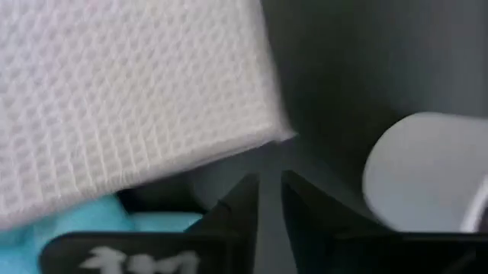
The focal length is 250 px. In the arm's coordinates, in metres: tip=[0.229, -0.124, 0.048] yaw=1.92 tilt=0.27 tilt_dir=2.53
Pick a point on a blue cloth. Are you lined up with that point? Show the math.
Blue cloth: at (101, 215)
Going straight down, the gripper lands at: (240, 147)
Gap right in the picture ~ -0.083 m
Gap up in the picture ~ -0.028 m
Picture right, in the arm's axes = (cos(yaw), sin(yaw)) = (cos(1.92), sin(1.92)) = (-0.342, 0.940)
Picture up, in the arm's axes = (-sin(yaw), cos(yaw)) = (-0.940, -0.342)
Move = gap right * picture right + gap up * picture up = -0.083 * (-0.342, 0.940) + (-0.028) * (-0.940, -0.342) = (0.055, -0.068) m
Goal = tip + move = (0.229, -0.124) + (0.055, -0.068) = (0.284, -0.192) m
Length of the move = sqrt(0.055**2 + (-0.068)**2) = 0.087 m
Lined up (within 0.02 m)? 0.087 >= 0.02, so no
